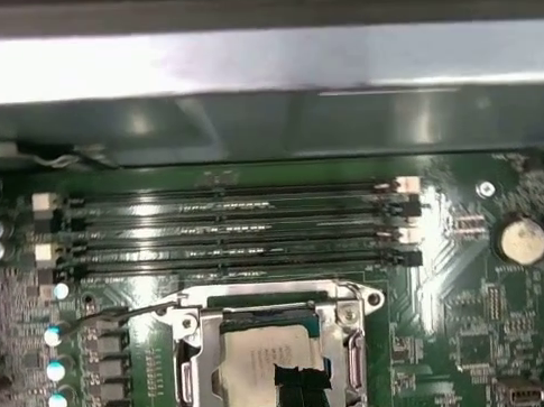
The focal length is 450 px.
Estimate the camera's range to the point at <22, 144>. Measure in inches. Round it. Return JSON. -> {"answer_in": 6}
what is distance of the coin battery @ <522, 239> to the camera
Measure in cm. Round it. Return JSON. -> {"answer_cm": 19}
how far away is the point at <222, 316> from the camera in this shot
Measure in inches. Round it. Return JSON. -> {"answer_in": 7}
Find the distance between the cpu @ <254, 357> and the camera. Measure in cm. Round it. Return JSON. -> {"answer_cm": 19}
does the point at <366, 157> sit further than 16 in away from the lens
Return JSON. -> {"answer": false}
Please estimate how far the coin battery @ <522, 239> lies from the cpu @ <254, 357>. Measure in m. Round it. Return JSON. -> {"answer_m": 0.13}
